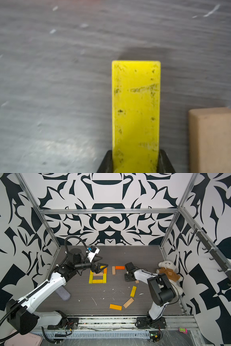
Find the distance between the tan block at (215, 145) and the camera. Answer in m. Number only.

0.077

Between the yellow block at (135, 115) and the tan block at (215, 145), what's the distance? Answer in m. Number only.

0.056

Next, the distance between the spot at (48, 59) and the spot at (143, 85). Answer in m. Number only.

0.069

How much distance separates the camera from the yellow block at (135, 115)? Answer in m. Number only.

0.077

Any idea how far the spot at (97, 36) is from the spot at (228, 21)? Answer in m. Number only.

0.091

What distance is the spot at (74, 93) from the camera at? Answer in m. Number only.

0.101

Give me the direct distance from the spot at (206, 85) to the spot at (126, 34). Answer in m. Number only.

0.066

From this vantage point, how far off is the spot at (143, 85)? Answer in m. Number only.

0.074

